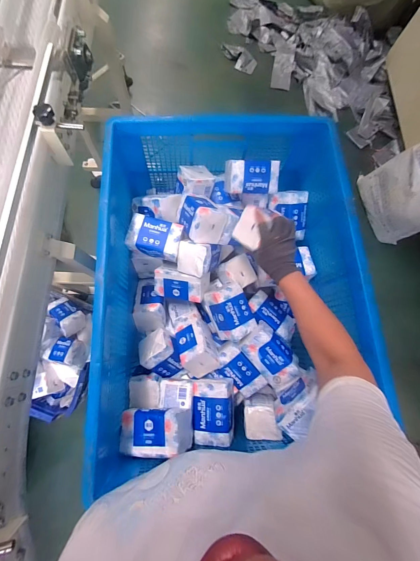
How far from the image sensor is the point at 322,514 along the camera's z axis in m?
0.217

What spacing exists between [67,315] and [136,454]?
26.44 inches

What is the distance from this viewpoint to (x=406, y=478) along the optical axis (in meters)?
0.236

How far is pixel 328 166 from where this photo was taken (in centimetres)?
65.8

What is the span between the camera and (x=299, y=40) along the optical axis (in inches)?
76.97

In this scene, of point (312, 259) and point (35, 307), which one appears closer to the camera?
point (35, 307)

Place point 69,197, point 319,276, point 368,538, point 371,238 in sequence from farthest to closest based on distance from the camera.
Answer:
point 371,238, point 69,197, point 319,276, point 368,538

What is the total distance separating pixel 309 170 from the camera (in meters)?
0.761

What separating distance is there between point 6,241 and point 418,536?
0.654 m

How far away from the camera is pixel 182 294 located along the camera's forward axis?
0.810 m

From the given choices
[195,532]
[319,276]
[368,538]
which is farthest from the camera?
[319,276]

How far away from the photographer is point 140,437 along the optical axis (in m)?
0.584

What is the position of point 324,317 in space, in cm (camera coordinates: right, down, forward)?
(21.0, 6.6, 50.1)

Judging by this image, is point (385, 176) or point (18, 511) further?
point (385, 176)

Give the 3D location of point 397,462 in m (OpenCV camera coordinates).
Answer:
(0.166, 0.160, 0.250)

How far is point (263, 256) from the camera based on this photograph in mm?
617

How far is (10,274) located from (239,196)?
2.044ft

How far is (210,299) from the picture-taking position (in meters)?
0.749

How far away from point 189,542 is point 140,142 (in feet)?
2.485

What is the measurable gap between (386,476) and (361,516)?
0.042 m

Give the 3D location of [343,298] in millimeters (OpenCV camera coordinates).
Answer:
(310, 40, 633)

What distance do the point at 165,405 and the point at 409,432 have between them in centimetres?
165.8
